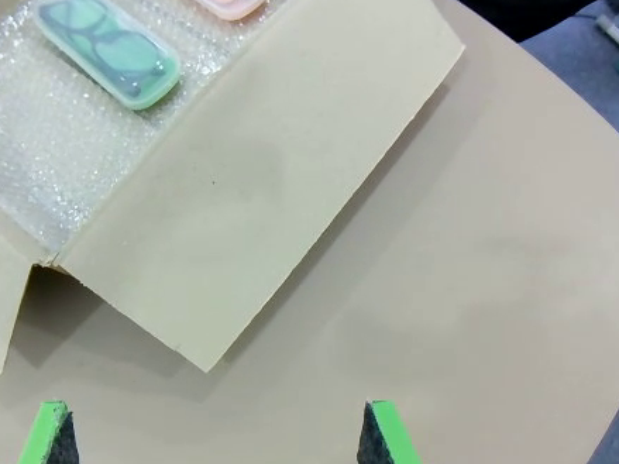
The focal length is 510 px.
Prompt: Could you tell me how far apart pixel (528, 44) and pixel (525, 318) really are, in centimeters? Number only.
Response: 142.0

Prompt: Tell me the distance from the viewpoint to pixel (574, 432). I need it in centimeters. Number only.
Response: 38.1

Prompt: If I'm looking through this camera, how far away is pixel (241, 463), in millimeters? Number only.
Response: 354

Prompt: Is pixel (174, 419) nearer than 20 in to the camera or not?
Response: Yep

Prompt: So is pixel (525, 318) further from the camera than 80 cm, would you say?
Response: Nope

